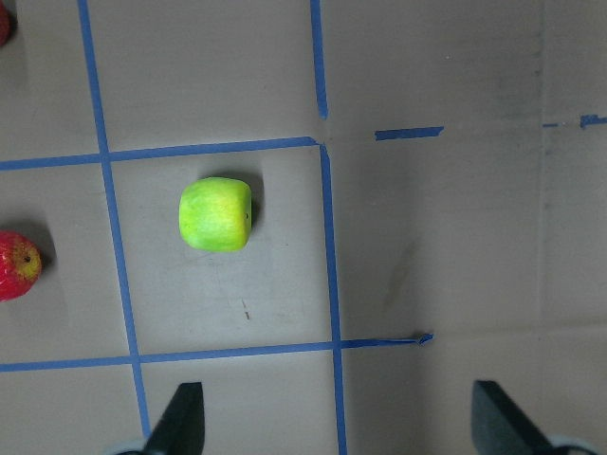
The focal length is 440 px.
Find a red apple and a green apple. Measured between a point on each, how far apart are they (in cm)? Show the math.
Red apple: at (20, 256), depth ≈ 45.3 cm
Green apple: at (215, 203), depth ≈ 41.5 cm
Gap in the image plane ≈ 21.7 cm
Depth gap = 45.3 - 41.5 = 3.8 cm
Distance = sqrt(gap in the image plane^2 + depth gap^2) = sqrt(21.7^2 + 3.8^2) = 22.0 cm
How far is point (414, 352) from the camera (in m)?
0.519
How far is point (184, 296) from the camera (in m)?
0.506
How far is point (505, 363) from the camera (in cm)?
52.3
